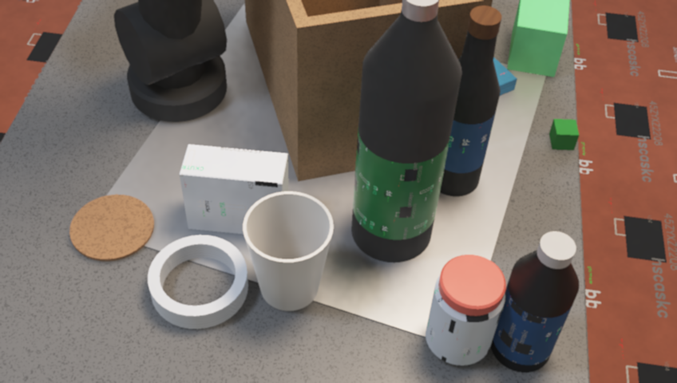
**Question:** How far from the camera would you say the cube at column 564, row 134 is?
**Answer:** 999 mm

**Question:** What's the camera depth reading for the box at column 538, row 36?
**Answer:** 1058 mm

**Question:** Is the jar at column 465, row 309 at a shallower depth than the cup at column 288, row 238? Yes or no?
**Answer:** yes

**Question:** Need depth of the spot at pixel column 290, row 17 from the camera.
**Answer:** 828 mm

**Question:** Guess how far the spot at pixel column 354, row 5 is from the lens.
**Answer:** 1169 mm

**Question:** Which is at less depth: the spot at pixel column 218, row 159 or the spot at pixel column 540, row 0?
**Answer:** the spot at pixel column 218, row 159

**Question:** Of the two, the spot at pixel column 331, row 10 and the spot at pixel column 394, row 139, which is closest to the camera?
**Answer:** the spot at pixel column 394, row 139

